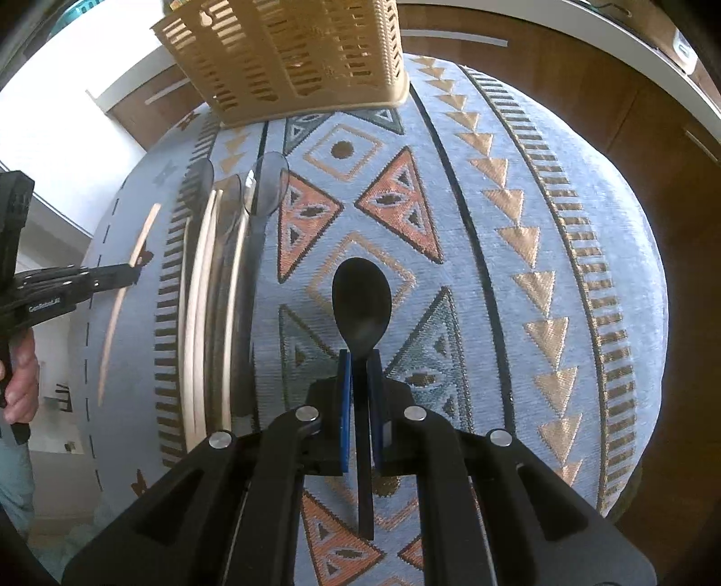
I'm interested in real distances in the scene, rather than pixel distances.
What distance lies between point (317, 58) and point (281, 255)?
5.74 inches

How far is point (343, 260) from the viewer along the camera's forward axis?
0.15 m

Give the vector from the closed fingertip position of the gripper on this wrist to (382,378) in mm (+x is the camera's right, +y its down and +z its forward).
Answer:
(7, -5, -31)

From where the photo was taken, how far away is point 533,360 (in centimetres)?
11.6

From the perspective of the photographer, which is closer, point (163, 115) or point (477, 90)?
point (477, 90)

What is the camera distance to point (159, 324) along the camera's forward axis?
16.3 cm

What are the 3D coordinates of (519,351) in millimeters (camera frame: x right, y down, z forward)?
(79, 29, 119)

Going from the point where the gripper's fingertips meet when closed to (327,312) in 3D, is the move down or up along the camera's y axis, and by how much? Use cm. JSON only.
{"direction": "up", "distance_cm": 2.7}

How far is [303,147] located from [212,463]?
0.656 ft

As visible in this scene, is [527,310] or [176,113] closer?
[527,310]

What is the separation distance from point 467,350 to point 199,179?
24.2 cm

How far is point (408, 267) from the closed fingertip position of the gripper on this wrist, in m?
0.06

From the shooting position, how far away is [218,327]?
0.498 ft

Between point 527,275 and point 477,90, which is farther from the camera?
point 477,90

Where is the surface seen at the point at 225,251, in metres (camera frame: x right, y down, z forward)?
(-0.089, -0.028, 0.167)

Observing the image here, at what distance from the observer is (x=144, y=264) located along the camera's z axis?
0.18 meters

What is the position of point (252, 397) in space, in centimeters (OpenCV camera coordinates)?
(-5.8, 5.7, 13.6)

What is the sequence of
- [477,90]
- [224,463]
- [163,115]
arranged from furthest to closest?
[163,115]
[477,90]
[224,463]

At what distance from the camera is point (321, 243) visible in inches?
6.10

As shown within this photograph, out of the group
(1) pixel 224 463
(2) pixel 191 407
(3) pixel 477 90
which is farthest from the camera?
(3) pixel 477 90

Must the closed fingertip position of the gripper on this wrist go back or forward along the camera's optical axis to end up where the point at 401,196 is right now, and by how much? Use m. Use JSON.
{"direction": "forward", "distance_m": 0.026}

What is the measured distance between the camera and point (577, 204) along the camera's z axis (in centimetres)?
13.3

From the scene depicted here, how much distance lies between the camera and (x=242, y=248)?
165 mm

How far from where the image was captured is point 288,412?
7.8 centimetres

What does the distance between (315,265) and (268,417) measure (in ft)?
0.28

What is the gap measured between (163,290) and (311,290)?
0.405ft

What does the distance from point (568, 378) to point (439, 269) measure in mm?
93
